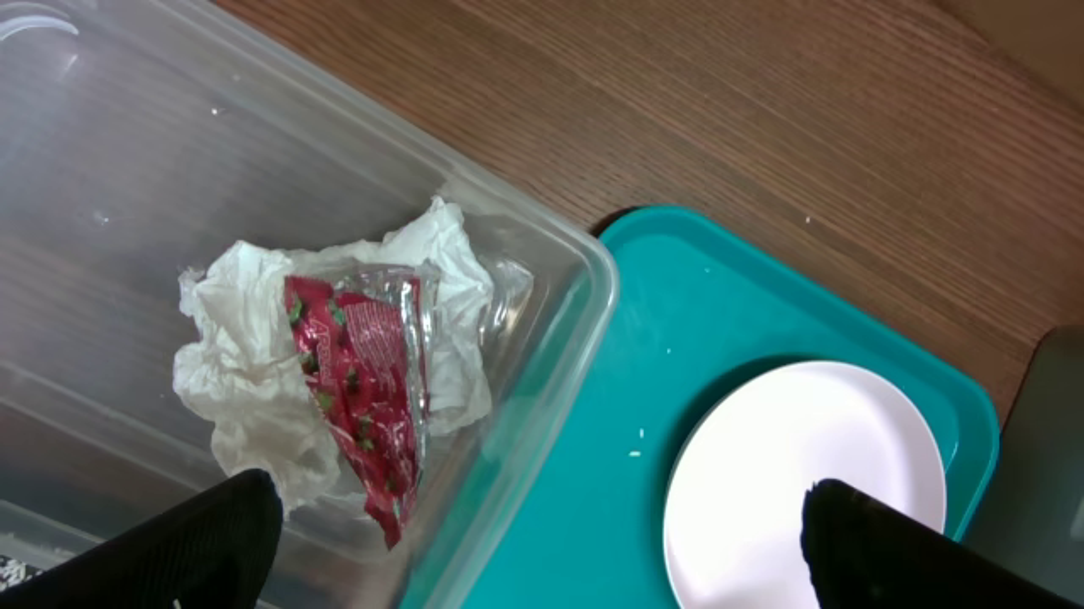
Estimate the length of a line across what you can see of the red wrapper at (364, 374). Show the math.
Real size: about 12.2 cm
Edges: (354, 276), (380, 525)
Size in the image = sqrt((380 - 354)^2 + (525 - 276)^2) = 250 px
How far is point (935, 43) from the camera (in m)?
0.354
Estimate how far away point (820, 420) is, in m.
0.338
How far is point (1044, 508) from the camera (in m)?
0.338
